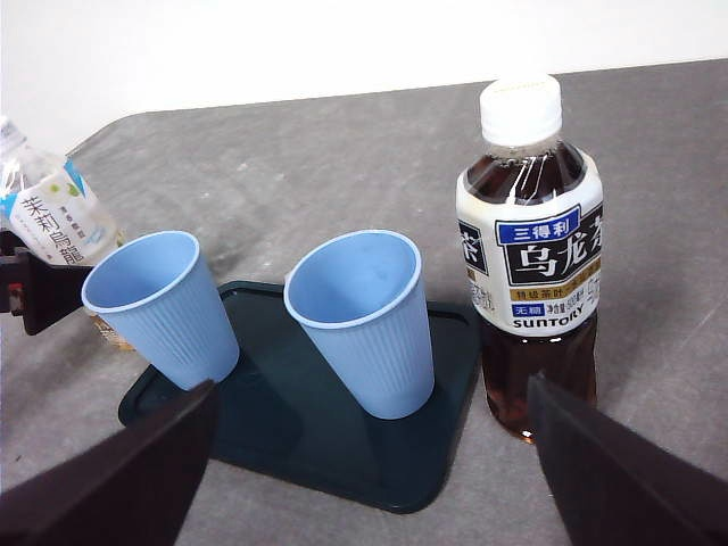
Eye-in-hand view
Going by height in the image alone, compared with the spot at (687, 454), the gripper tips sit higher.
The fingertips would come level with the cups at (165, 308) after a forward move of 194 mm.
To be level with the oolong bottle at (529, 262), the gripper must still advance 100 mm.
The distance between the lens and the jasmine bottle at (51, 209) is 354 mm.
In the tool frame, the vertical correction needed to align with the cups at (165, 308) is 69 mm down.
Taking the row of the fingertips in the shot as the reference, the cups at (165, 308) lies above it.
